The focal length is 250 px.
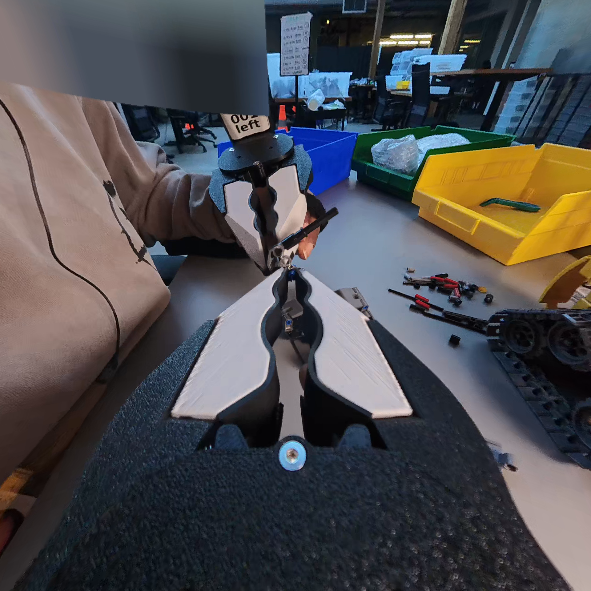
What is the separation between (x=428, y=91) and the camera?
2734mm

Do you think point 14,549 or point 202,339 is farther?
point 14,549

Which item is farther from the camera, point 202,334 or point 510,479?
point 510,479

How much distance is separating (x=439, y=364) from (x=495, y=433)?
0.062 meters

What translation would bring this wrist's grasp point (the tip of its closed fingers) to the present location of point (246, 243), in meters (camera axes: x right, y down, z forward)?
(-0.035, -0.024, 0.027)

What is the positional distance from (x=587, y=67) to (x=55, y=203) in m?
5.892

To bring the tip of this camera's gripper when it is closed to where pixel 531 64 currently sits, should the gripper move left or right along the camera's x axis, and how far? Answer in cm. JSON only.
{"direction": "right", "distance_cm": 373.6}

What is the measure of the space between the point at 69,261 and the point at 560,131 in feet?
19.638

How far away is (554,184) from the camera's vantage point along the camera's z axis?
18.97 inches

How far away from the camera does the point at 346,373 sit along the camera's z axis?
0.074 meters

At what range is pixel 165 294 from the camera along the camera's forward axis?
0.937ft

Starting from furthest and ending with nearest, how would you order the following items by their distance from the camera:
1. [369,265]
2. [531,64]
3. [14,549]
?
[531,64] > [369,265] > [14,549]

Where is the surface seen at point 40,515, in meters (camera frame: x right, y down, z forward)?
(-0.157, 0.135, 0.153)

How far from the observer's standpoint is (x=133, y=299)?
23.0cm

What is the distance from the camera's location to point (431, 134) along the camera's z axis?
697 millimetres

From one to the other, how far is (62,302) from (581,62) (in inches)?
236.11

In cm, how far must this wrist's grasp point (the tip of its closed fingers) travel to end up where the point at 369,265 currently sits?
23.2

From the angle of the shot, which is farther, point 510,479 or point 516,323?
point 516,323

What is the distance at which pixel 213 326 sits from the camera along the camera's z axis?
92mm

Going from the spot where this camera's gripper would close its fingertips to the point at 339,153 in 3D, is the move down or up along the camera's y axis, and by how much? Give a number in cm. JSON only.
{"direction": "up", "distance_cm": 31.0}

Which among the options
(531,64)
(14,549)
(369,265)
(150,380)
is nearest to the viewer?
(150,380)

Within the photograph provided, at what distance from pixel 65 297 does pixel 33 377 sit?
0.055 metres

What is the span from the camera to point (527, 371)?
21.4cm

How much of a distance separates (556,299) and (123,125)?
50.3 cm

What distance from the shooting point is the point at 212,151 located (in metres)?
4.000

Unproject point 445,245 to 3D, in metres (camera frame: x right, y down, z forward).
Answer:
(0.239, -0.079, 0.396)

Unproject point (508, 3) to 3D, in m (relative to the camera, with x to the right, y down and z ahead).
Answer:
(3.710, -5.096, 4.328)
